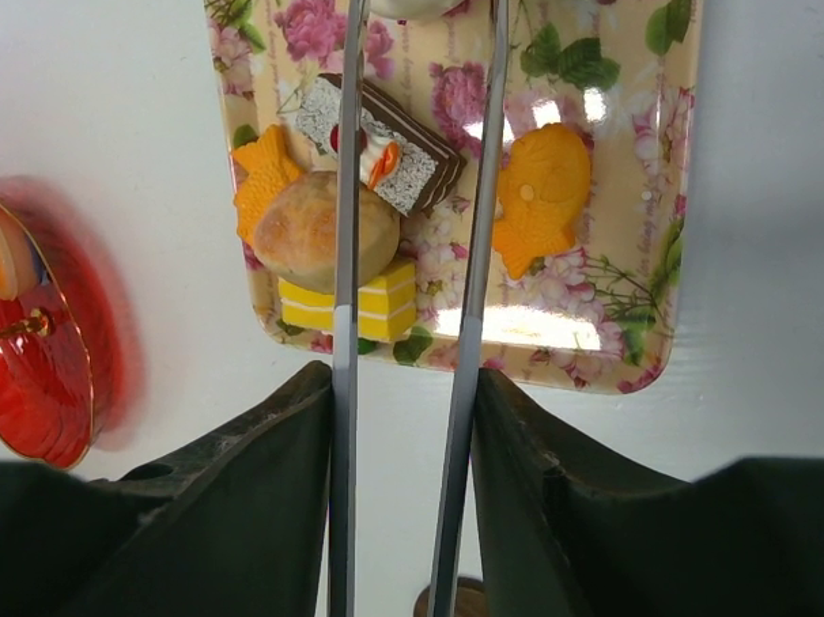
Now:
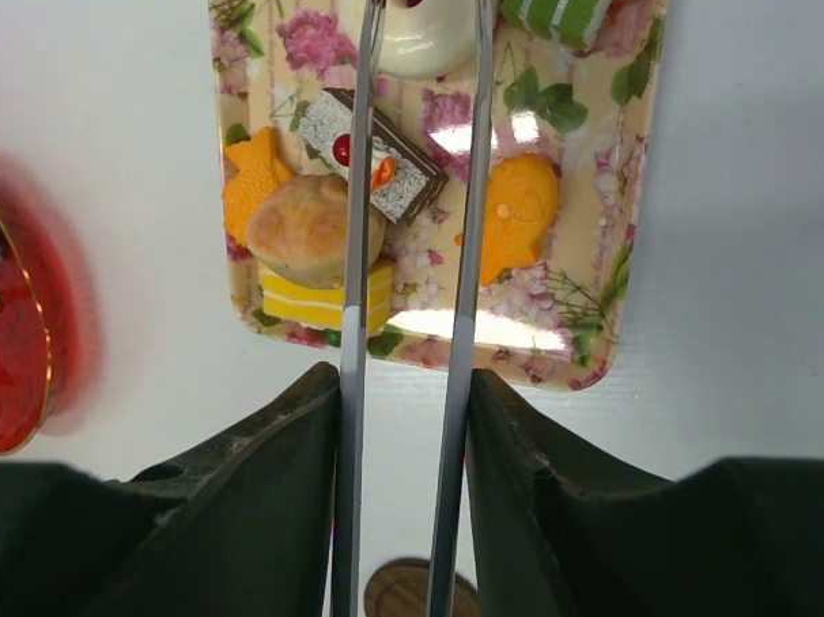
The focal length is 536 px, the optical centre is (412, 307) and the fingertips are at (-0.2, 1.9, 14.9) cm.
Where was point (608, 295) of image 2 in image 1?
[659, 281]
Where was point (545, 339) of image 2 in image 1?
[589, 335]
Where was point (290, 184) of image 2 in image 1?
[295, 183]
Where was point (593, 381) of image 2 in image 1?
[647, 382]
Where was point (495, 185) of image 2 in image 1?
[516, 163]
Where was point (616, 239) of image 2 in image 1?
[664, 215]
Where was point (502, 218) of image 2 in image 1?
[526, 200]
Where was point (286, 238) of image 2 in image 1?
[290, 241]
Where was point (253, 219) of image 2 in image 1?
[258, 224]
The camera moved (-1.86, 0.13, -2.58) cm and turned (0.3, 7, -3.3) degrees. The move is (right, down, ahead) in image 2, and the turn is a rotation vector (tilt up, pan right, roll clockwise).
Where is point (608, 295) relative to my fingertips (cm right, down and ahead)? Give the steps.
Same point in image 1: (659, 281)
Lens distortion: small
Corrected for the turn = (659, 281) rotated by (-0.3, -7, 3.3) degrees = (584, 297)
Disparity in x = 584 - 608 = -24 px
Pixels from centre = 584 - 412 = 172 px
Depth = (focal length * move right - pixels from centre * move ahead) / disparity = (536 * (-1.86) - 172 * (-2.58)) / (-24) = (-996.96 - (-443.76)) / (-24) = -553.2 / (-24) = 23.1 cm
Right of the camera = (x - centre x) * depth / focal length = (608 - 412) * 23.1 / 536 = 8.4 cm
Down from the camera = (y - centre y) * depth / focal length = (295 - 307) * 23.1 / 536 = -0.5 cm
Offset = (right, down, depth) - fingertips = (8.4, -0.5, 23.1) - (-0.2, 1.9, 14.9) = (8.6, -2.4, 8.2) cm
Between the fingers? no
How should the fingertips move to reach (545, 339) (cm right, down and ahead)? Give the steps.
Same point in image 1: (589, 335)
Lens distortion: small
Corrected for the turn = (589, 335) rotated by (-0.3, -7, 3.3) degrees = (517, 345)
Disparity in x = 517 - 545 = -28 px
Pixels from centre = 517 - 412 = 105 px
Depth = (focal length * move right - pixels from centre * move ahead) / disparity = (536 * (-1.86) - 105 * (-2.58)) / (-28) = (-996.96 - (-270.9)) / (-28) = -726.06 / (-28) = 25.9 cm
Right of the camera = (x - centre x) * depth / focal length = (545 - 412) * 25.9 / 536 = 6.4 cm
Down from the camera = (y - centre y) * depth / focal length = (339 - 307) * 25.9 / 536 = 1.5 cm
Offset = (right, down, depth) - fingertips = (6.4, 1.5, 25.9) - (-0.2, 1.9, 14.9) = (6.6, -0.4, 11.0) cm
Between the fingers? no
